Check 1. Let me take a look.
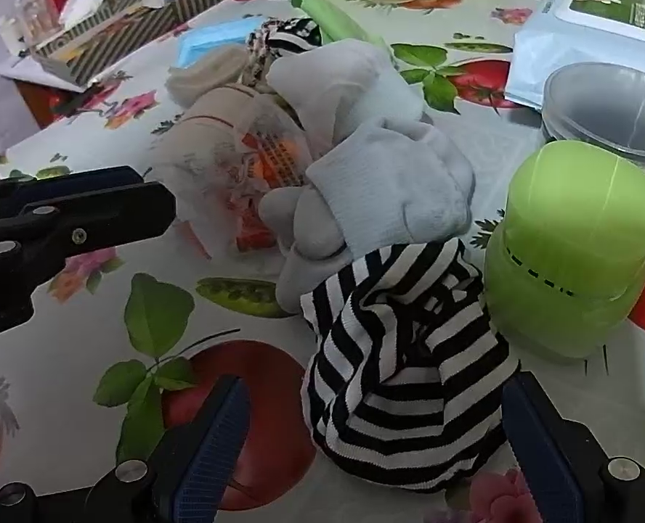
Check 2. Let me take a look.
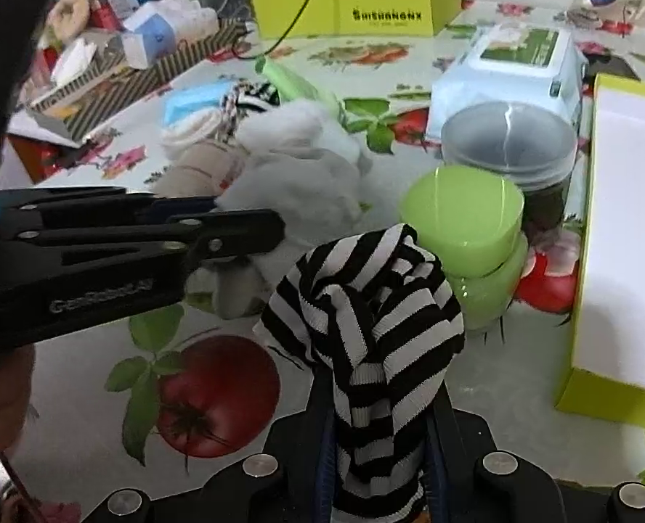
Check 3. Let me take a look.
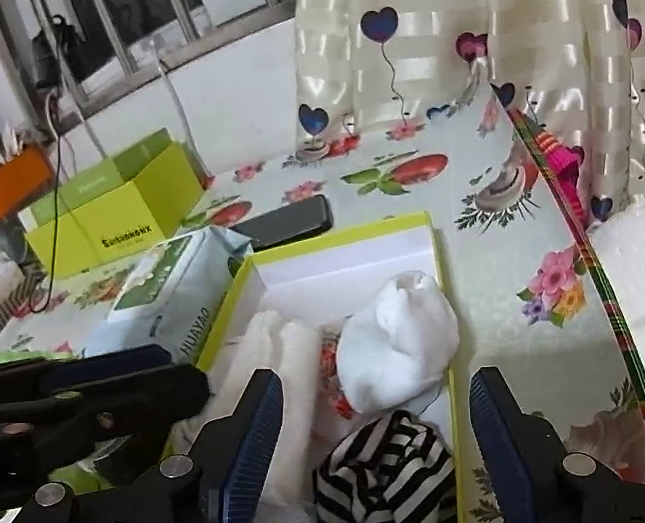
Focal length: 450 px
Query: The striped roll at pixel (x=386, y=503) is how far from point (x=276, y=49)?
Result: Around 57.3 centimetres, point to point.
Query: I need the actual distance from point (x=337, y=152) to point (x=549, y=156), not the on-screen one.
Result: My estimate is 29.1 centimetres.
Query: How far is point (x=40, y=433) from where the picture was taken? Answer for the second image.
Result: I'd estimate 20.6 centimetres.
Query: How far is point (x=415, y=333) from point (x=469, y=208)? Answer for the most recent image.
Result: ~21.9 centimetres
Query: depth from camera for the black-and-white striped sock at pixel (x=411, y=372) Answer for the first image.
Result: It's roughly 12.7 centimetres from the lens.
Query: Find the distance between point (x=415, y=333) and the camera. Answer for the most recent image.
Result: About 17.4 centimetres.
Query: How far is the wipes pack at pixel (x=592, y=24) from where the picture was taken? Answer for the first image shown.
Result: Around 17.9 centimetres.
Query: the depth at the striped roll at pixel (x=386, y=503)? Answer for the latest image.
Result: Roughly 15.7 centimetres from the viewpoint.
